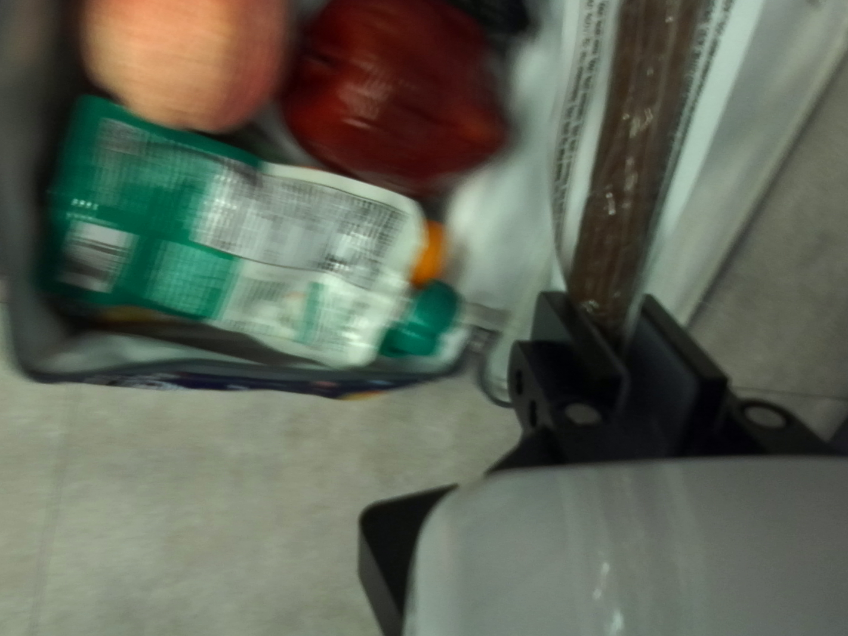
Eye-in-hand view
### What width must the gripper clear to close on the green packet at (228,240), in cm? No need to be exact. Reply in plain English.
In reality, the green packet at (228,240) is 6 centimeters wide.

### I'd like the real length of the green packet at (228,240), please. Answer in cm. No need to be exact. Reply in plain English.
The real-world length of the green packet at (228,240) comes to approximately 14 centimeters.

### depth from camera for the green packet at (228,240)
Answer in cm. No need to be exact. Reply in plain English.
The green packet at (228,240) sits 23 centimeters from the camera.

### What's the depth to the lid at (431,312), in cm? No need to be exact. Reply in plain English.
The lid at (431,312) sits 25 centimeters from the camera.

